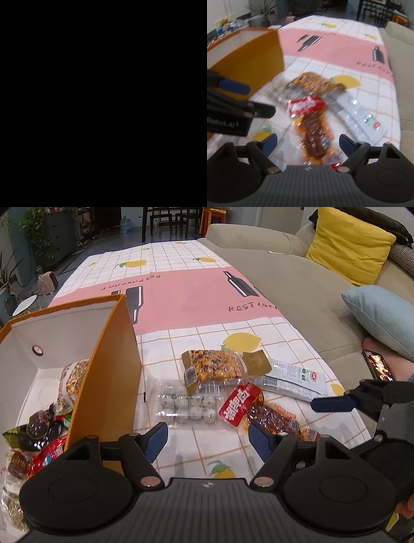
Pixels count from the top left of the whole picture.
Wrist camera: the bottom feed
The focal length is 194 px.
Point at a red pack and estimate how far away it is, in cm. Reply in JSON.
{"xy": [241, 403], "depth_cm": 22.4}
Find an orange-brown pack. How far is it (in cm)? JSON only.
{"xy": [215, 364], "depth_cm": 23.5}
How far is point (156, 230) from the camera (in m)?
2.930
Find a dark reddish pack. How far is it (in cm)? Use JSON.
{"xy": [274, 418], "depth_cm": 21.5}
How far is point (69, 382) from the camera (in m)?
0.177
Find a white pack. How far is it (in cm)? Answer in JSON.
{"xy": [292, 379], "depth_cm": 25.5}
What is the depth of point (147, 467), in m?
0.068
